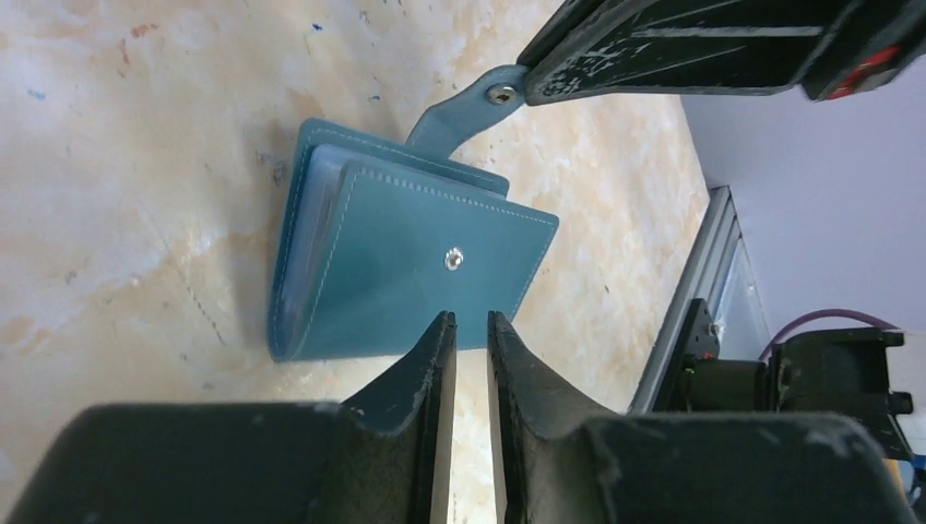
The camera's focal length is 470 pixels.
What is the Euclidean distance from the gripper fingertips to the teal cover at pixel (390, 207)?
Roughly 1.7 in
